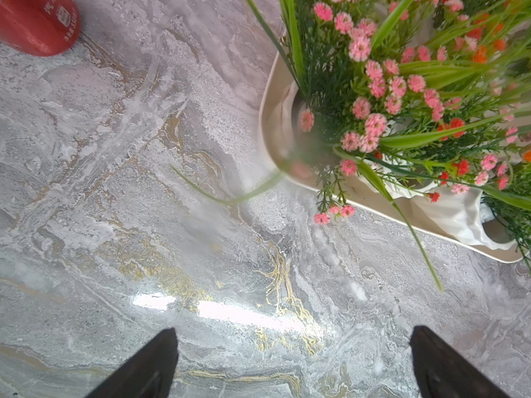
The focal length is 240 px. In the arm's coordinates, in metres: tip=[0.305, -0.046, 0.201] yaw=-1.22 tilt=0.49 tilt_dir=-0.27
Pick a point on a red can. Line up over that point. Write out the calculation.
Red can: pixel (33, 19)
Spot straight below the gripper: (246, 237)
Offset right in the image ~ -0.151 m
Offset up in the image ~ 0.167 m
Image right, in the arm's axes = (cos(yaw), sin(yaw)) = (cos(-1.22), sin(-1.22)) = (0.344, -0.939)
Image up, in the arm's axes = (-sin(yaw), cos(yaw)) = (0.939, 0.344)
Move = offset right * image right + offset up * image up = -0.151 * (0.344, -0.939) + 0.167 * (0.939, 0.344) = (0.105, 0.199) m
New position = tip + move = (0.305, -0.046) + (0.105, 0.199) = (0.410, 0.153) m
Length of the move = sqrt(0.105**2 + 0.199**2) = 0.225 m
Lined up before the move (within 0.02 m)? 0.225 >= 0.02, so no
